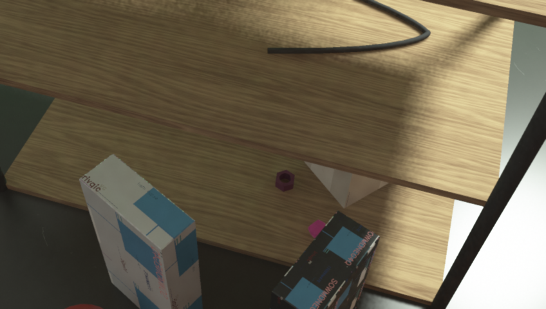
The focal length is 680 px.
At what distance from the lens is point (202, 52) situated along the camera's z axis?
58.9cm

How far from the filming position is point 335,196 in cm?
71.1

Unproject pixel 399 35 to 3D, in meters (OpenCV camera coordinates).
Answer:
(0.115, -0.108, 0.613)

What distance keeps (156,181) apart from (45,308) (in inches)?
6.58

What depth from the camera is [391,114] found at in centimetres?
55.5

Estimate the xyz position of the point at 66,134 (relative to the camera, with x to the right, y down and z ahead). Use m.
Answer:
(-0.228, -0.022, 0.749)

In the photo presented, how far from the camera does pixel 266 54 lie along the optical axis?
0.59 metres

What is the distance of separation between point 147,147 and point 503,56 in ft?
1.25

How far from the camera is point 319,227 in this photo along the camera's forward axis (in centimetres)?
68.1

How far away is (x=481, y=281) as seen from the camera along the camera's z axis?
0.67 metres

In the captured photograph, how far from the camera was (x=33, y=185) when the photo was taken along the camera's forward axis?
70.7 cm

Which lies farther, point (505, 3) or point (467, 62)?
point (467, 62)

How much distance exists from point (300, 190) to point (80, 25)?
0.28 metres

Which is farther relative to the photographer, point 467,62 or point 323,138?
point 467,62

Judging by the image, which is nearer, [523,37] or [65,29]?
[65,29]

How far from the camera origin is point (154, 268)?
52.2 cm

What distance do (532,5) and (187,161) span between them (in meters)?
0.44
